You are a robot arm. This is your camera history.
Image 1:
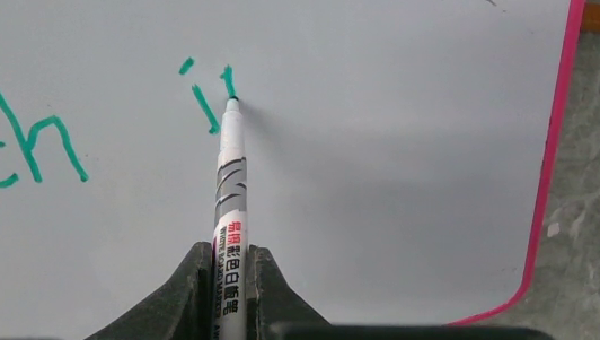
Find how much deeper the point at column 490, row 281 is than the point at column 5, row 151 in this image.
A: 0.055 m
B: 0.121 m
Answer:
B
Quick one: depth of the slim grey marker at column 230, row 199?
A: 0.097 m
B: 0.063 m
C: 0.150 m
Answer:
C
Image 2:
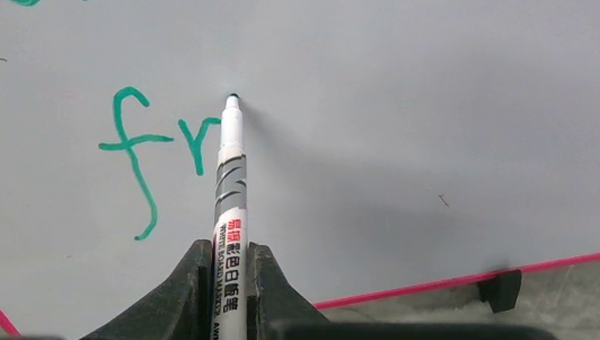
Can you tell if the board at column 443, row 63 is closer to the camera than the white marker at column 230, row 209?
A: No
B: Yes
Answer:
A
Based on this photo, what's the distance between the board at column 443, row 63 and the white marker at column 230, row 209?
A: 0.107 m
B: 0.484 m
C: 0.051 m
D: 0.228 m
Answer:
A
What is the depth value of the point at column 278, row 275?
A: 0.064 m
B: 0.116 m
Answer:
B
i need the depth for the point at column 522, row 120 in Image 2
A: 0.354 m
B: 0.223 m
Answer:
B
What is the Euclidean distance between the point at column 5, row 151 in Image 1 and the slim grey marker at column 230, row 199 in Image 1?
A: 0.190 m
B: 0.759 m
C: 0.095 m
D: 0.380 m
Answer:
C
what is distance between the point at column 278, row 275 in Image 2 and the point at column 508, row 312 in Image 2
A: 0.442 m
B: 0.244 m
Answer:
B
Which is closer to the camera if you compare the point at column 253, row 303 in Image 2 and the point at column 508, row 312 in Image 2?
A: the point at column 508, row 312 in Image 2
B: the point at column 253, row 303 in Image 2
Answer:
B
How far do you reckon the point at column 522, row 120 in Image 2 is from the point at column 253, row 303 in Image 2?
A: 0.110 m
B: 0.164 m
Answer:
B
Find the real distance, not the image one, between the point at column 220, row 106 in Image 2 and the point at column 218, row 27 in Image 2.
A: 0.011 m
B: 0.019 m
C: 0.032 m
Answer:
C
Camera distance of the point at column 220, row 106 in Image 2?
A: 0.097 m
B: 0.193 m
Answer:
B
